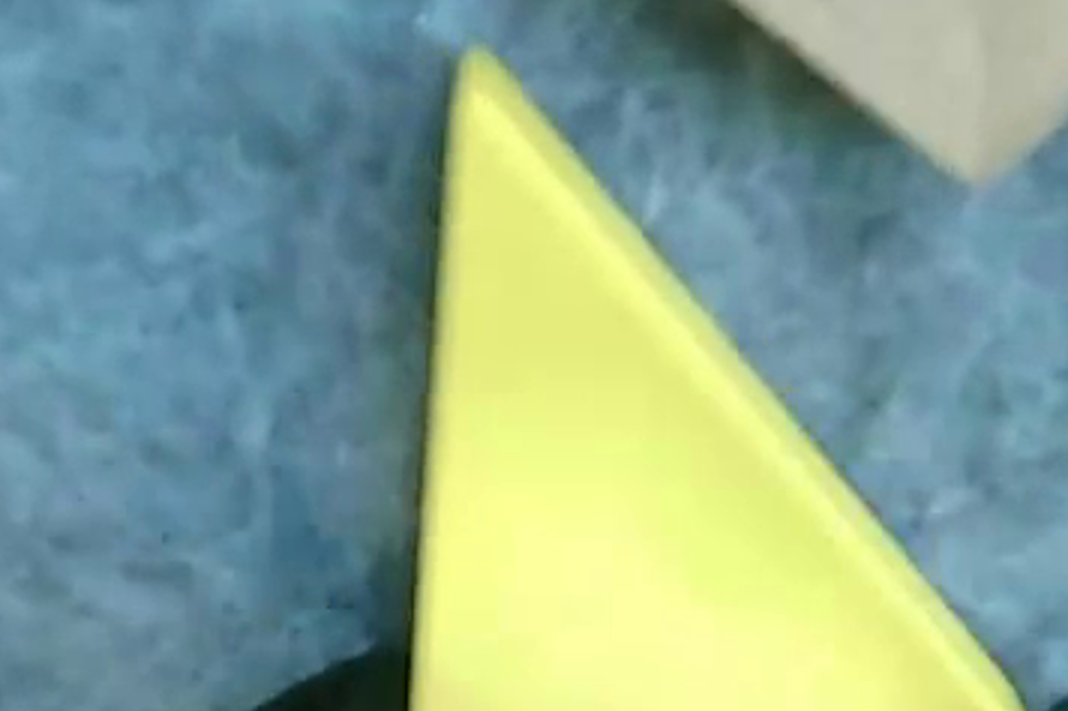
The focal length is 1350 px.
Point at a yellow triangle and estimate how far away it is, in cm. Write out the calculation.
Position in the image: (694, 682)
Opposite edges: (423, 553), (929, 586)
Apparent size = sqrt((929 - 423)^2 + (586 - 553)^2) = 507 px
Actual size: about 3.8 cm
Distance from the camera = focal length * actual size / apparent size = 1350 * 3.8 / 507 = 10.1 cm
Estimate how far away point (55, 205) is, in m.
0.094
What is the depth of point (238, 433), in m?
0.103
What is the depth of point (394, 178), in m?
0.091
